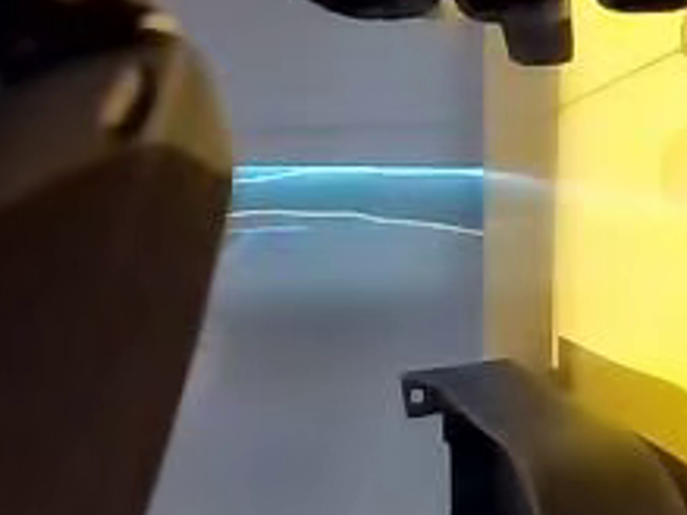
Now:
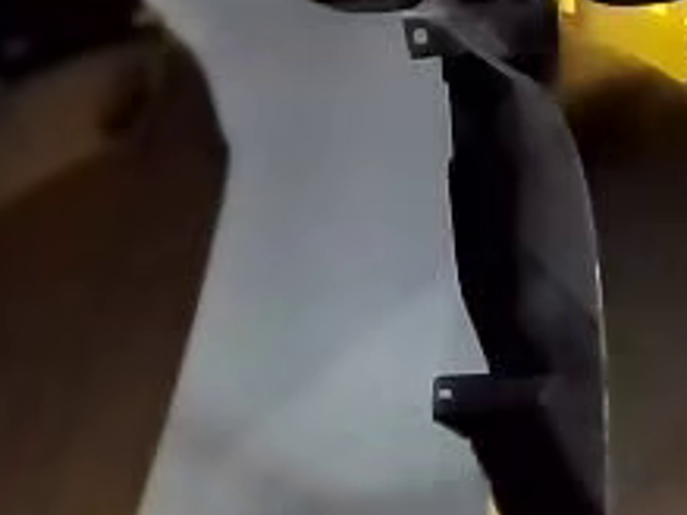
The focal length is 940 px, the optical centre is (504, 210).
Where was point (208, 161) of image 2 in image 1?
on the gripper
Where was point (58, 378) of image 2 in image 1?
on the gripper
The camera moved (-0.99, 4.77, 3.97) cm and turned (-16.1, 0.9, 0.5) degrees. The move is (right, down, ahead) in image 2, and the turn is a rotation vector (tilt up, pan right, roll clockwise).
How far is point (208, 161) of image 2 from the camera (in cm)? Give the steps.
Same point in image 1: it moves with the camera, so can't triangulate
Depth by eye: about 6.9 cm
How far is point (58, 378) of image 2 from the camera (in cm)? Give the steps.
Same point in image 1: it moves with the camera, so can't triangulate
Depth by eye: about 5.9 cm
